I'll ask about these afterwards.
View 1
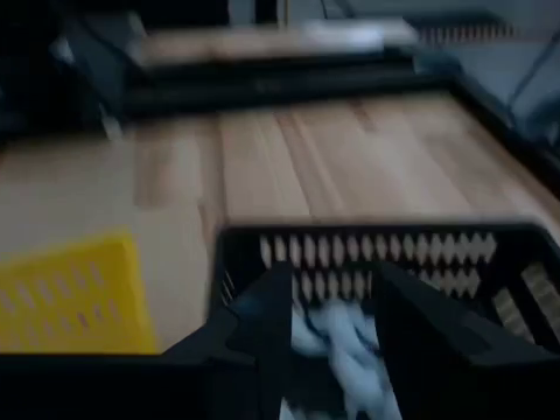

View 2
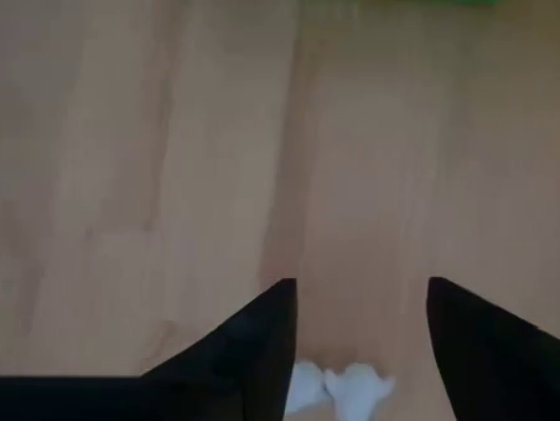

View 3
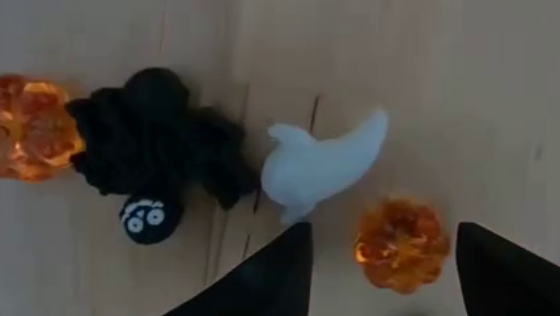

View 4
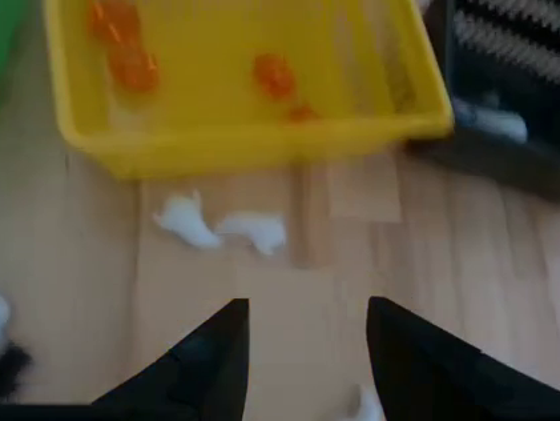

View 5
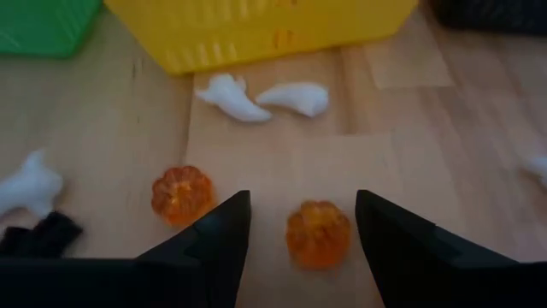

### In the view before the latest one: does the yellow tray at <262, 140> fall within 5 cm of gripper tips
No.

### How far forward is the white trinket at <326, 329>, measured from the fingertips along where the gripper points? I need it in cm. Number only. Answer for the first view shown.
5.8

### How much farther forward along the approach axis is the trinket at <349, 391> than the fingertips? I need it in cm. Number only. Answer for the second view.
1.7

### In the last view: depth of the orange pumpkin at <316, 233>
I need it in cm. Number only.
9.7

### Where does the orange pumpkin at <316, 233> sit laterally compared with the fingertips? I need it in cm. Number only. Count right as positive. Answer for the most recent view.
0.4

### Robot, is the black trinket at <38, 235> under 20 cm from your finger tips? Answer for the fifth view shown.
Yes.

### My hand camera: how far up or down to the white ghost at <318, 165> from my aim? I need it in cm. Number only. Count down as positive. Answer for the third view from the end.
-2.0

